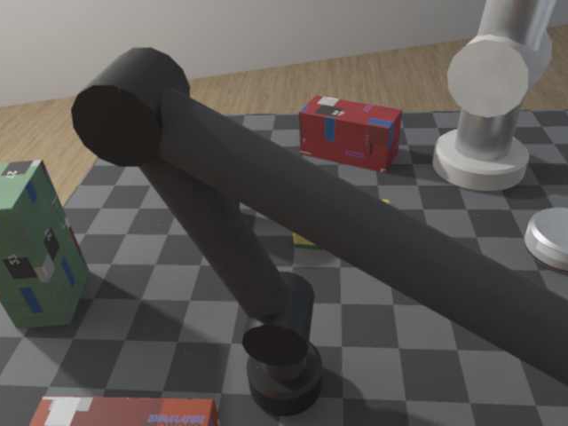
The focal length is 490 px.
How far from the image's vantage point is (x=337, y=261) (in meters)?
0.582

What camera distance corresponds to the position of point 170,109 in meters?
0.271

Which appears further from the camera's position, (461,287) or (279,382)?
(279,382)

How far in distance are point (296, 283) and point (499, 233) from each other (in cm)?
33.2

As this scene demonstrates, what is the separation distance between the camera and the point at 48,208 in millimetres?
498

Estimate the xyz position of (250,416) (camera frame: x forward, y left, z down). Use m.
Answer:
(0.433, 0.029, 0.181)

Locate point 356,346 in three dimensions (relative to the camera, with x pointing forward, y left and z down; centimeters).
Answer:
(48.5, -7.2, 13.3)

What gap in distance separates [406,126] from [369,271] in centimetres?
61.8

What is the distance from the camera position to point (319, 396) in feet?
1.444

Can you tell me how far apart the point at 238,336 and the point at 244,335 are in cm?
13.6

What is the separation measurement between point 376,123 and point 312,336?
1.092 ft

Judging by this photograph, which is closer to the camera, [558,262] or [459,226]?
[558,262]

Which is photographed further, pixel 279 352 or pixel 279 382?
pixel 279 382

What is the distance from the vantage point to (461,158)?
679 mm

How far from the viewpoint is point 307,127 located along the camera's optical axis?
2.429ft

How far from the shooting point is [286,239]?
24.36 inches

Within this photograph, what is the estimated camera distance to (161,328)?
51.7cm

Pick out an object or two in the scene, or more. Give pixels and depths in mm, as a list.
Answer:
- box (22, 242): 454 mm
- can (567, 240): 537 mm
